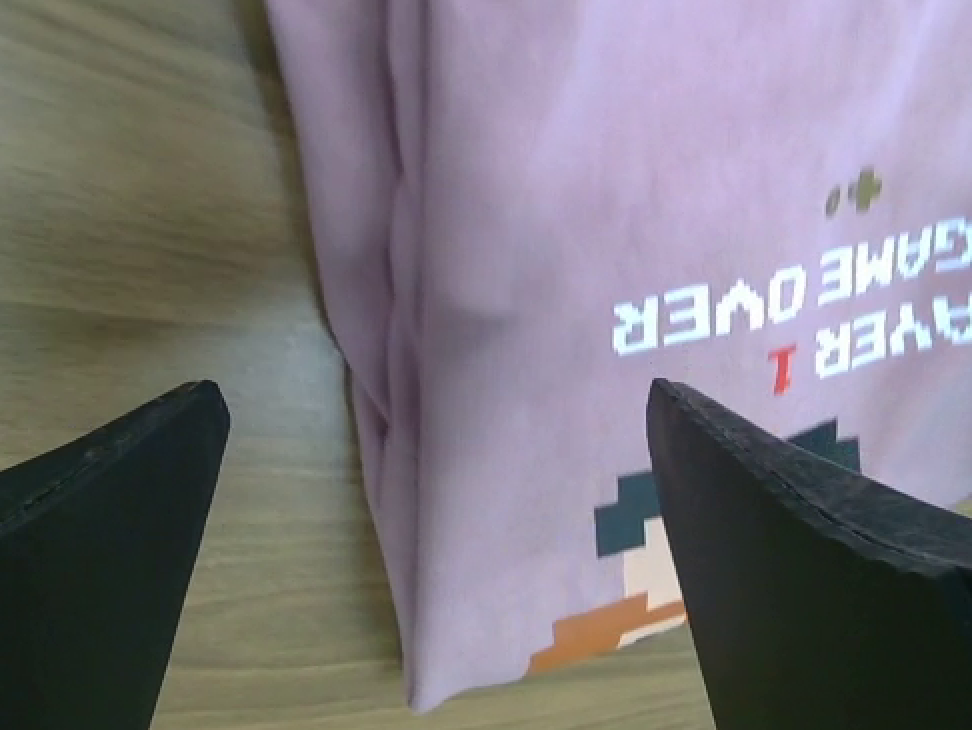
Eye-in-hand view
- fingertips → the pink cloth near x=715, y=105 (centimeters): 9.3
